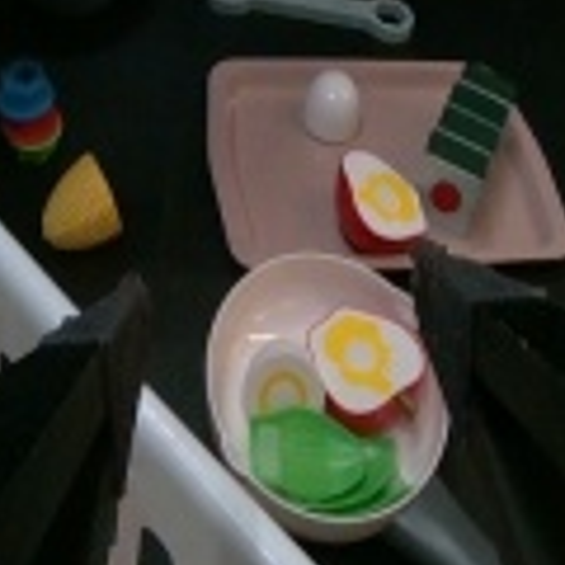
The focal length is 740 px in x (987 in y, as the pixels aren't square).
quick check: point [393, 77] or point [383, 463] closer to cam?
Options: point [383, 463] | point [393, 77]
point [383, 463]

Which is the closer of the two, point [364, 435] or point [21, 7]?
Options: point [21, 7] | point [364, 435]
point [364, 435]

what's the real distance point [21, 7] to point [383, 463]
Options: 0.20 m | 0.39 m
0.39 m

